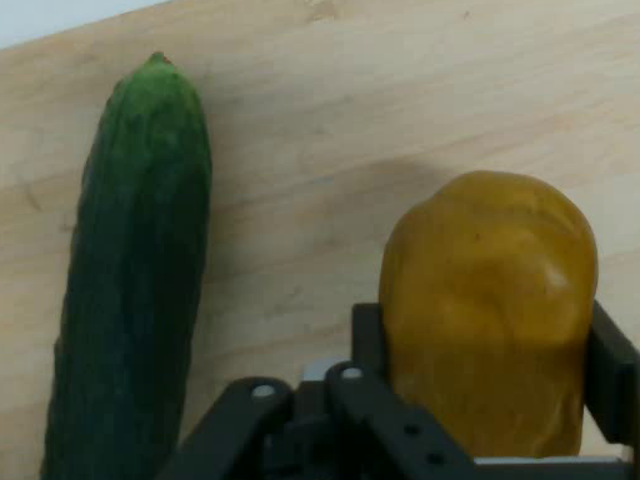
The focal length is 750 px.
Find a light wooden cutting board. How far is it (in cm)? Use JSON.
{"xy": [360, 79], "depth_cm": 24.6}
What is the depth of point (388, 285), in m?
0.182
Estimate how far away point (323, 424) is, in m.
0.140
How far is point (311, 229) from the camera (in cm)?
24.8
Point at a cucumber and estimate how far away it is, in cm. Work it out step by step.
Pixel: (138, 246)
Edges: (65, 298), (194, 318)
Span in pixels = √((194 - 65)² + (318 - 298)²) = 131 px
Physical span ≈ 3.8 cm
Depth = focal length · physical span / span in pixels = 750 · 3.8 / 131 = 21.8 cm
